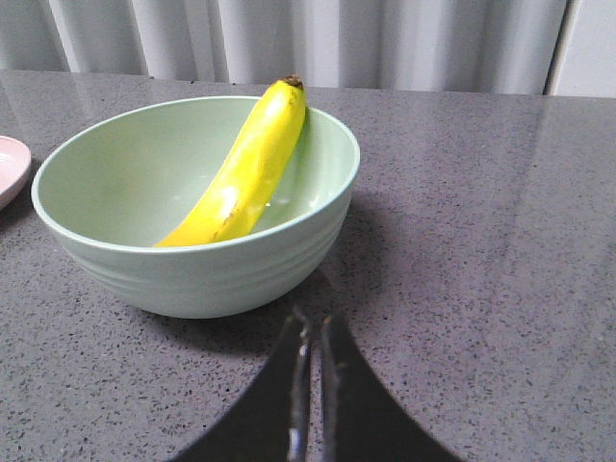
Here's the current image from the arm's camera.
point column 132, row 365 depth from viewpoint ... 0.28 meters.
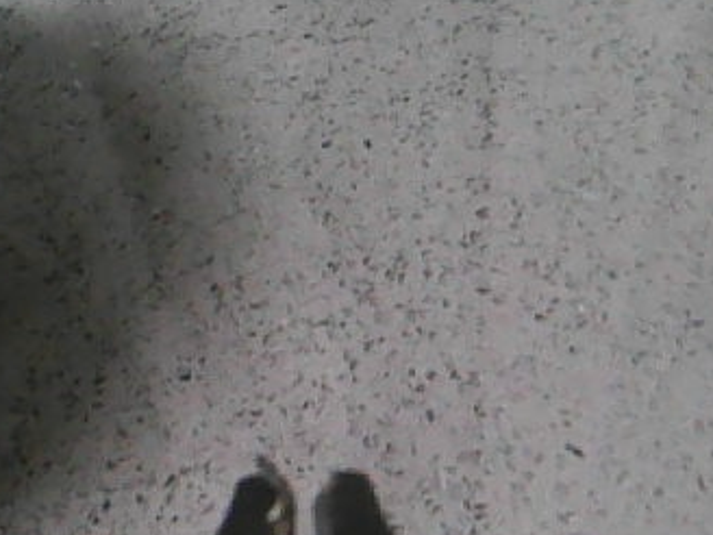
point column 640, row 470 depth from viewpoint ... 0.22 meters.
